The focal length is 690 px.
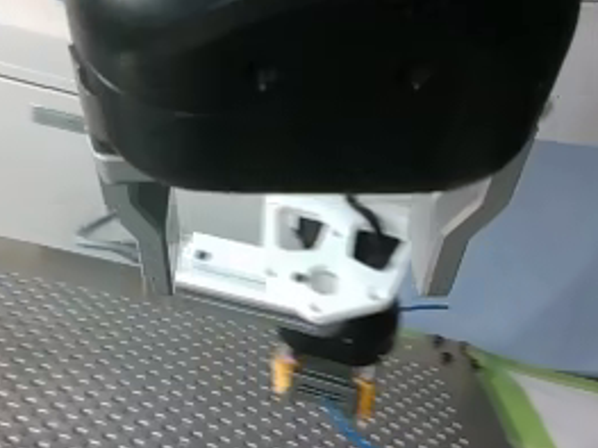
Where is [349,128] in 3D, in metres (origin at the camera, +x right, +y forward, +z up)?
(0.006, 0.088, 0.012)

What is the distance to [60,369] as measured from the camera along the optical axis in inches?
20.00

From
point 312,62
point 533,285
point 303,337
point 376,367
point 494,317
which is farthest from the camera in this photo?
point 533,285

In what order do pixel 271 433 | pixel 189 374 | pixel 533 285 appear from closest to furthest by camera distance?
pixel 271 433, pixel 189 374, pixel 533 285

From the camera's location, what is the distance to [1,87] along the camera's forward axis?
104.9 centimetres

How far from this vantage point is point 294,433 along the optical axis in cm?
52.1

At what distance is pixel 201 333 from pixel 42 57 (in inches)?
27.06

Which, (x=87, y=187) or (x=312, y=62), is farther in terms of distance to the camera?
(x=87, y=187)

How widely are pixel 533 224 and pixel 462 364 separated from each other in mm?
349

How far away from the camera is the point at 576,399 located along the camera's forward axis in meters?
0.706

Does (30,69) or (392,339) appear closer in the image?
(392,339)

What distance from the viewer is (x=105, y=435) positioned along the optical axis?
462 mm

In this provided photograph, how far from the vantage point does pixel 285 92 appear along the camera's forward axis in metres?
0.083

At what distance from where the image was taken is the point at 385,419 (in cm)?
57.2

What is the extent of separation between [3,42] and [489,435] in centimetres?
95.7

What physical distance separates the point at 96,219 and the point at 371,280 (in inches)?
37.36

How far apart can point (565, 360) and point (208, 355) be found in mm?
413

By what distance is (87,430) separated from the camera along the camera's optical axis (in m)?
0.460

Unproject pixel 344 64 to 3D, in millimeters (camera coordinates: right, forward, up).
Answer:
(5, 81, 18)

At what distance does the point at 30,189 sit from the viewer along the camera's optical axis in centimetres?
113.0

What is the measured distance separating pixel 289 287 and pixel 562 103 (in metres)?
1.170

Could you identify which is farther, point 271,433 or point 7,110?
point 7,110

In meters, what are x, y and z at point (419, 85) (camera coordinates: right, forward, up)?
(0.014, 0.084, 0.016)
